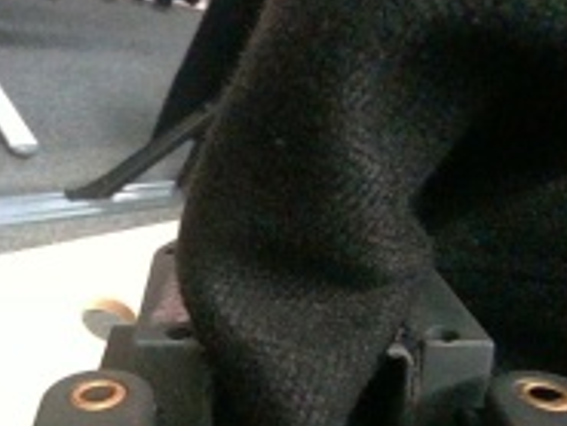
As far as I can tell, point [62, 56] is 195 cm from the camera.
Between point [50, 44] and point [121, 19], the greater distance from the camera belongs to point [121, 19].
From where the picture was taken, point [75, 16] is about 219 cm away.
The distance separating point [10, 81] and point [121, 19] is roughly 70 cm.
Between point [10, 81] and point [4, 191], the lens is nearest to point [4, 191].
In this image, the depth of point [449, 387] is roughly 8 cm.
The 3D distance between point [75, 16] and point [62, 56] comes to 31 cm.
